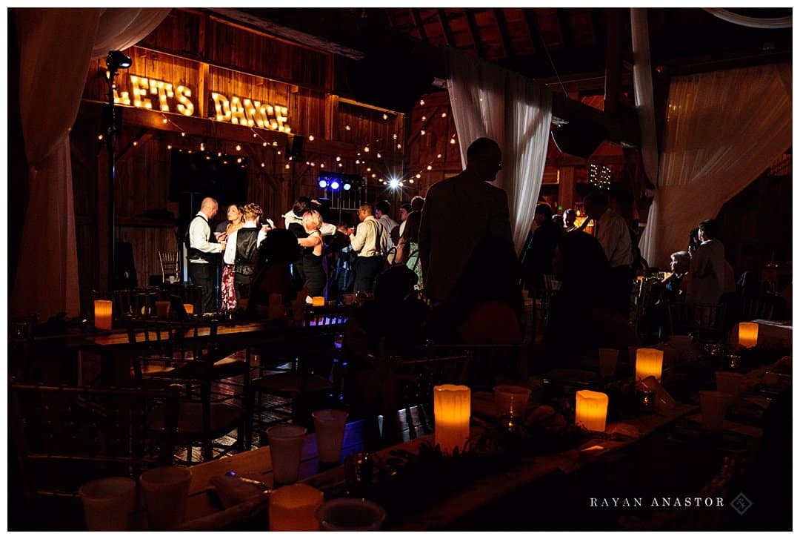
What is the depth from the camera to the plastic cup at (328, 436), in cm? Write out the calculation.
Edge pixels: (330, 409), (330, 464)
True span across the line of sight ≈ 14.2 cm
Span in the image = 464 - 409 = 55 px
Focal length ≈ 630 px
Depth = focal length * true span / span in the image = 630 * 14.2 / 55 = 162.7 cm
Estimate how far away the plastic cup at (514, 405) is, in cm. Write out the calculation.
Edge pixels: (511, 384), (511, 427)
True span across the line of sight ≈ 12.5 cm
Span in the image = 427 - 384 = 43 px
Depth = focal length * true span / span in the image = 630 * 12.5 / 43 = 183.1 cm
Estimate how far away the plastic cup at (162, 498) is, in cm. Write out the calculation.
Edge pixels: (164, 466), (164, 530)
True span across the line of sight ≈ 12.7 cm
Span in the image = 530 - 466 = 64 px
Depth = focal length * true span / span in the image = 630 * 12.7 / 64 = 125.0 cm
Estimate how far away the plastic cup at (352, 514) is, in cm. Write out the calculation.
Edge pixels: (318, 514), (386, 514)
True span across the line of sight ≈ 12.5 cm
Span in the image = 386 - 318 = 68 px
Depth = focal length * true span / span in the image = 630 * 12.5 / 68 = 115.8 cm
